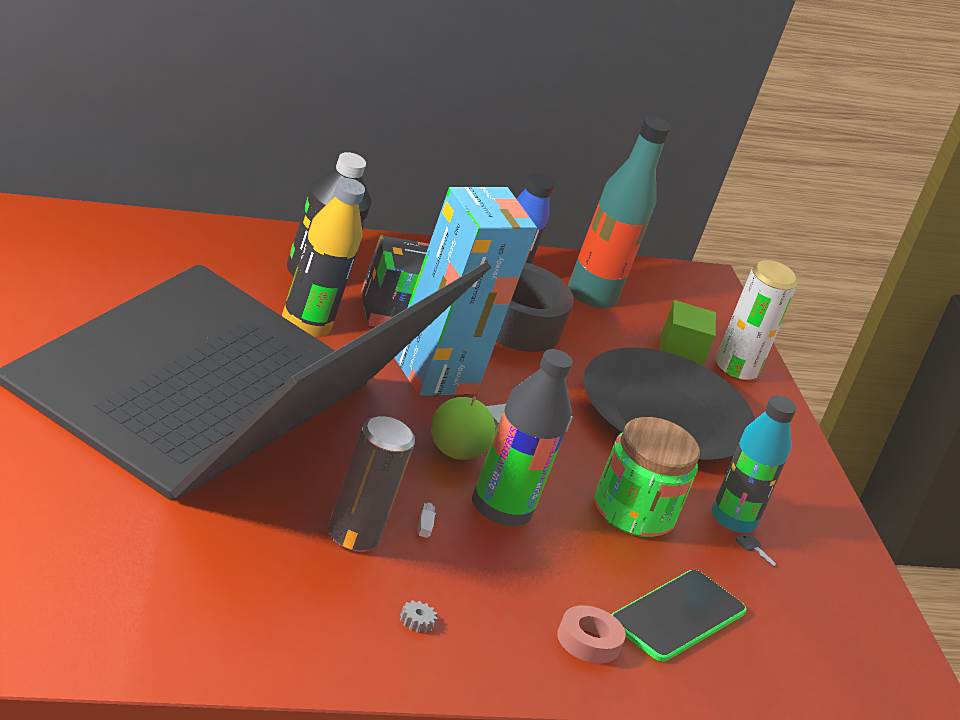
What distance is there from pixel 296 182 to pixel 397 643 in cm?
82.7

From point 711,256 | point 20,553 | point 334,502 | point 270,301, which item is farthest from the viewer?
point 711,256

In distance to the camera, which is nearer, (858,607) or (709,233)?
(858,607)

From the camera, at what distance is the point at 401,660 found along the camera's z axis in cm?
326.1

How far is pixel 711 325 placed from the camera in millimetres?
3829

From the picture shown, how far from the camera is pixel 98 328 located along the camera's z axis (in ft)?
11.608

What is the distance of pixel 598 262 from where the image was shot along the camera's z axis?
3.853 m

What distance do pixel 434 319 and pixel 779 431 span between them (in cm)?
37.3

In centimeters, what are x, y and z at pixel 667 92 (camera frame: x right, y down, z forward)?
(21.8, -31.1, 400.9)

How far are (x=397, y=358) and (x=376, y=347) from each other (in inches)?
10.37

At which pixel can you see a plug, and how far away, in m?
(426, 520), 3.432 m

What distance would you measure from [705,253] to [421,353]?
219.8 cm

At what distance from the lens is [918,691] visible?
346.8 centimetres

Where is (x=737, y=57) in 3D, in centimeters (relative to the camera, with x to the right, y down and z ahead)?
(29.9, -35.2, 400.5)

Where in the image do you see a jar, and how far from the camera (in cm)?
(647, 477), 349.7 cm

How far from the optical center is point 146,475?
336.1cm

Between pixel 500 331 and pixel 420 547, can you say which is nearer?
pixel 420 547

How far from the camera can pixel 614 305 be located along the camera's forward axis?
12.788 feet

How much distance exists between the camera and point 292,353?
11.825 feet
